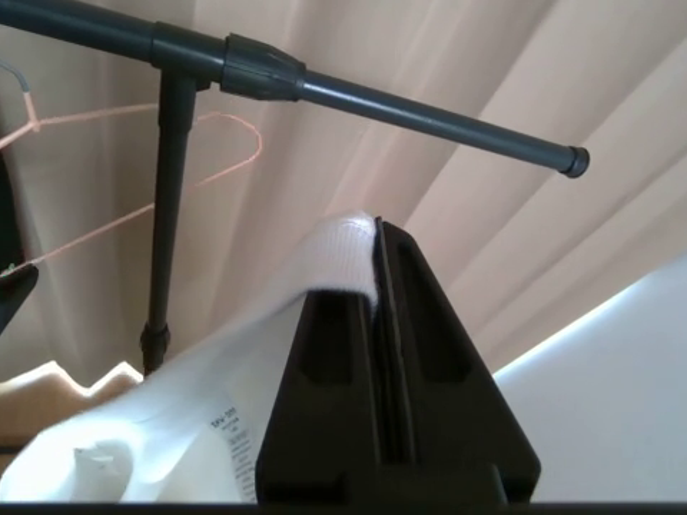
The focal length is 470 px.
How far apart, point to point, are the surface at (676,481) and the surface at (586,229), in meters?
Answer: roughly 0.563 m
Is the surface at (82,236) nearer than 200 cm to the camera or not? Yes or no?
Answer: yes
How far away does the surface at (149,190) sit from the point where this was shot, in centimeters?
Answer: Around 70.0 cm.
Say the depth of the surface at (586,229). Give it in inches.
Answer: Looks like 34.5 in.
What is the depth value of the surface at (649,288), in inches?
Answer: Depth: 41.3 in.
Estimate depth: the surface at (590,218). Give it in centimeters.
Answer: Estimated at 84.8 cm.
